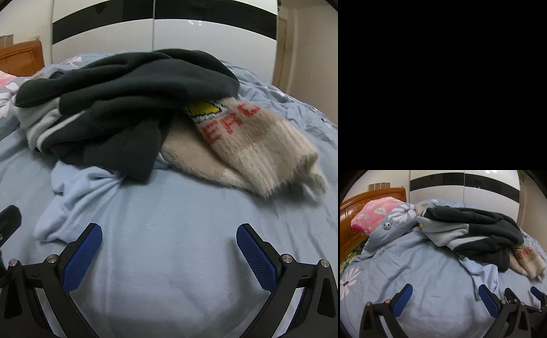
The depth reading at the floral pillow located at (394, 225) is 239 millimeters.
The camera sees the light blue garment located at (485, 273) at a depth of 153 millimeters.
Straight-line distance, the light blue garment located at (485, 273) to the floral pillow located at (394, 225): 332 millimeters.
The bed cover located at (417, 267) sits 185 millimeters from the camera.
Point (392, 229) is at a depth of 238 millimeters.
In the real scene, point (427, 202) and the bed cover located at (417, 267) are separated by 317 millimeters, point to point.
